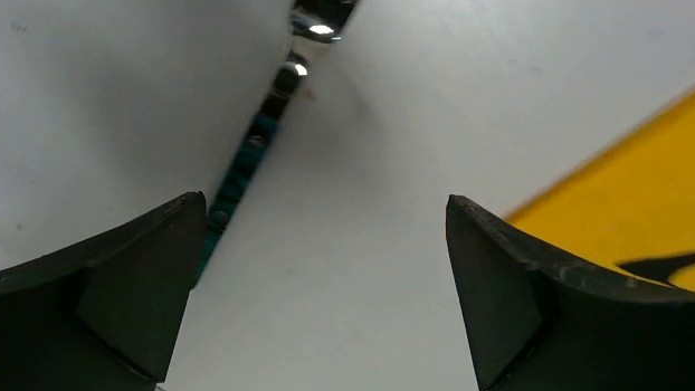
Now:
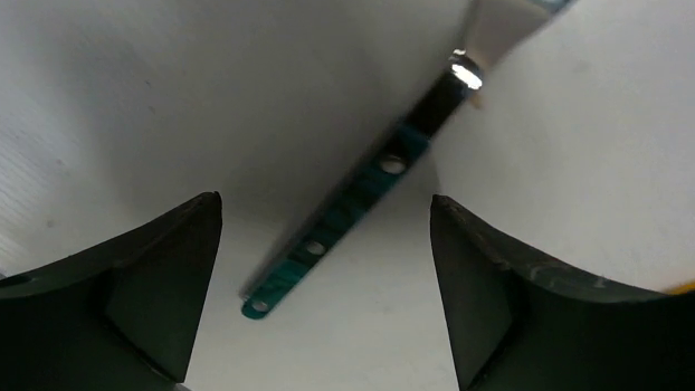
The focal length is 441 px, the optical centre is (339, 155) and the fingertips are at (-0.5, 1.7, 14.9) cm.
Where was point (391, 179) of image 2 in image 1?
[259, 152]
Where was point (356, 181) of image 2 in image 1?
[237, 158]
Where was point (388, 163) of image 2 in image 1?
[254, 141]
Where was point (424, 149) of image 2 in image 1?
[275, 128]
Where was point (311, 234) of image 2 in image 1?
[215, 205]
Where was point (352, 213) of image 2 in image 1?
[240, 184]
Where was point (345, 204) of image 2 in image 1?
[233, 177]
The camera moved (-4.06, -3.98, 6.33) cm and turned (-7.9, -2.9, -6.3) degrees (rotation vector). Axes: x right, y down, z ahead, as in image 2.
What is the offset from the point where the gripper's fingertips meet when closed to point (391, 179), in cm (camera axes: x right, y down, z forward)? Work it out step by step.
Match in image 1: (259, 152)
Lens distortion: small
With the camera's turn undone = (259, 152) rotated by (7.9, 2.9, 6.3) degrees = (285, 83)
Shift in x = 285 - 391 = -106 px
Pixels from centre = 285 - 339 = -54 px
Depth = (focal length * move right - pixels from centre * move ahead) / shift = (441 * (-4.06) - (-54) * 6.33) / (-106) = (-1790.46 - (-341.82)) / (-106) = -1448.64 / (-106) = 13.7 cm
Right of the camera = (x - centre x) * depth / focal length = (391 - 339) * 13.7 / 441 = 1.6 cm
Down from the camera = (y - centre y) * depth / focal length = (179 - 155) * 13.7 / 441 = 0.7 cm
Offset = (right, down, depth) - fingertips = (1.6, 0.7, 13.7) - (-0.5, 1.7, 14.9) = (2.1, -1.0, -1.2) cm
Between the fingers? maybe
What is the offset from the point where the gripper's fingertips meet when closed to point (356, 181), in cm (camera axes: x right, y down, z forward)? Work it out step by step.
Match in image 1: (237, 158)
Lens distortion: small
With the camera's turn undone = (237, 158) rotated by (7.9, 2.9, 6.3) degrees = (263, 87)
Shift in y = 87 - 181 = -94 px
Pixels from centre = 87 - 155 = -68 px
Depth = (focal length * move down - pixels from centre * move ahead) / shift = (441 * (-3.98) - (-68) * 6.33) / (-94) = (-1755.18 - (-430.44)) / (-94) = -1324.74 / (-94) = 14.1 cm
Right of the camera = (x - centre x) * depth / focal length = (356 - 339) * 14.1 / 441 = 0.5 cm
Down from the camera = (y - centre y) * depth / focal length = (181 - 155) * 14.1 / 441 = 0.8 cm
Offset = (right, down, depth) - fingertips = (0.5, 0.8, 14.1) - (-0.5, 1.7, 14.9) = (1.0, -0.9, -0.8) cm
Between the fingers? maybe
